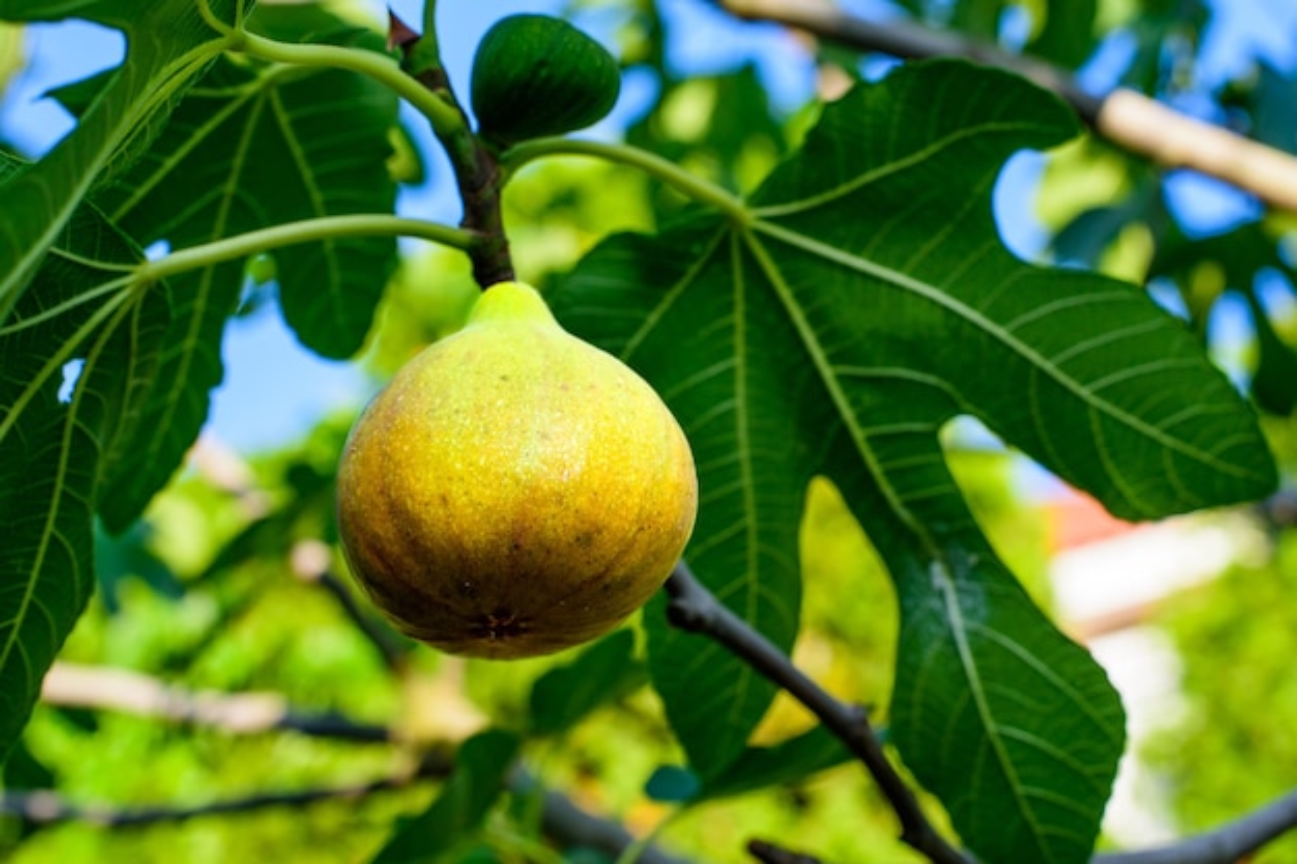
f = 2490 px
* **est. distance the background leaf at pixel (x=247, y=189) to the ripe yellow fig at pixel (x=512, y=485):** 16 centimeters
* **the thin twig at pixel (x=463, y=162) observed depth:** 37 centimeters
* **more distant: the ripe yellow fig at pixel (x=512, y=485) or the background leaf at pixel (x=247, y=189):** The background leaf
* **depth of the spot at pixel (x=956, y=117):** 42 centimeters
